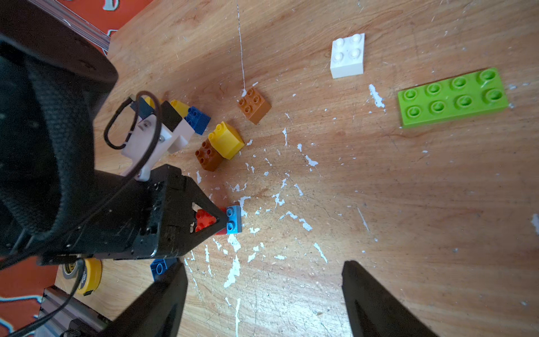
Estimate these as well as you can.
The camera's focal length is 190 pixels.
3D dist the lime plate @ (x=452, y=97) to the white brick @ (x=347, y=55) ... 0.098 meters
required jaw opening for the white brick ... 0.032 meters
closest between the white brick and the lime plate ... the lime plate
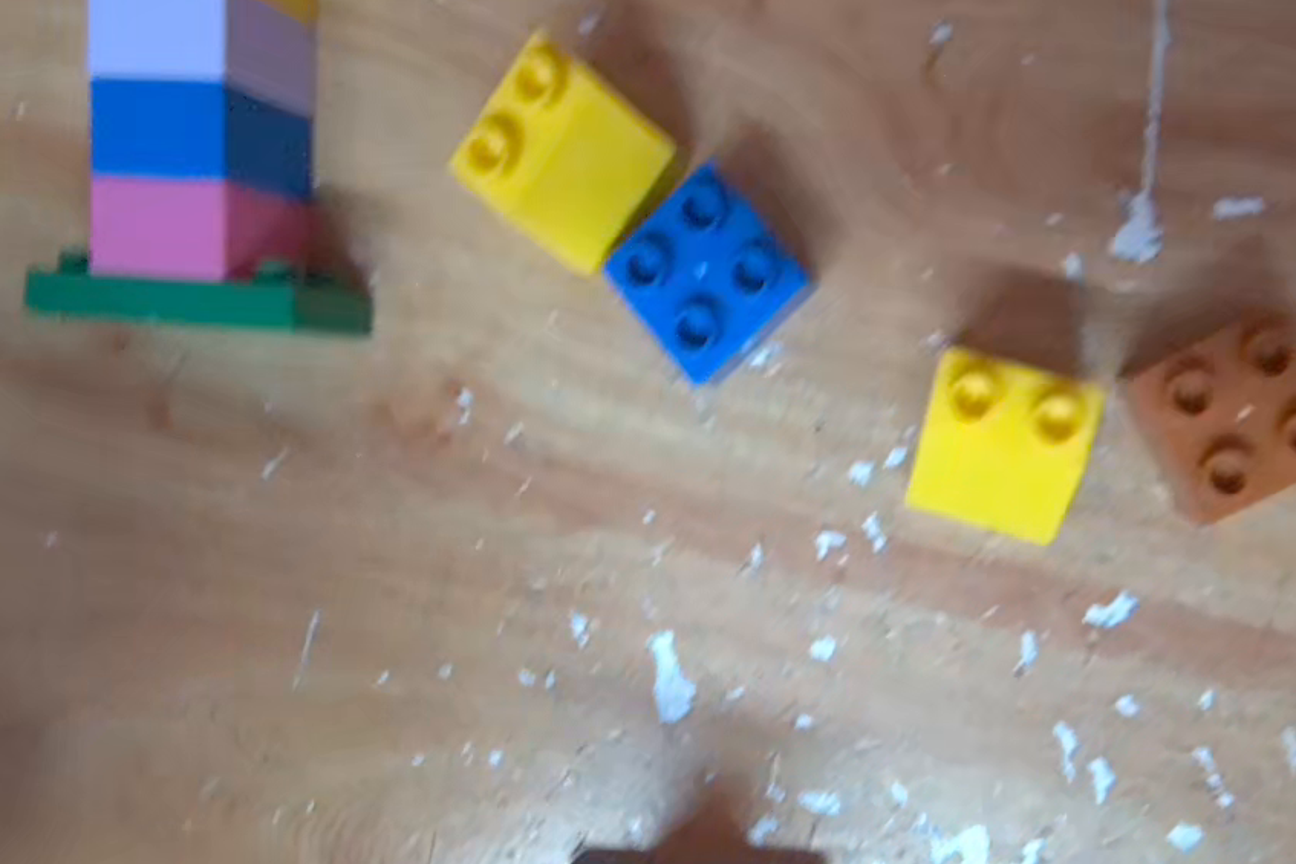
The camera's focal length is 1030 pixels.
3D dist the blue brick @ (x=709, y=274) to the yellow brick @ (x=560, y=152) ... 0.037 meters
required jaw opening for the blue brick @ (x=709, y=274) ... 0.034 meters
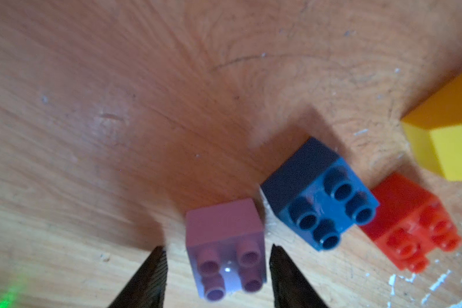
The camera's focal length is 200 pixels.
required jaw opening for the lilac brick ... 0.030 meters
